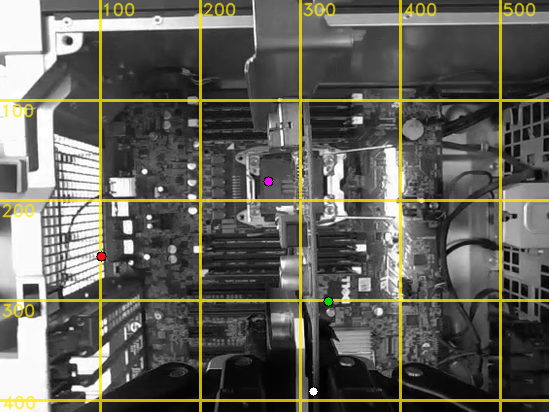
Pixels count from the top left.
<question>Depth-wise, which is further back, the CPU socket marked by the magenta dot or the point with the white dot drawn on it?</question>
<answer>Probably the CPU socket marked by the magenta dot.</answer>
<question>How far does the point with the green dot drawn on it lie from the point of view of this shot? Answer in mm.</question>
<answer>The depth is 362 millimetres.</answer>
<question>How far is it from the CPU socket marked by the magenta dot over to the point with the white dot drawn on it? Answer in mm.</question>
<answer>Straight line: 256 millimetres.</answer>
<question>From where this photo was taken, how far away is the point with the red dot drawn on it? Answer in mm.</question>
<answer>The point with the red dot drawn on it sits about 319 millimetres away.</answer>
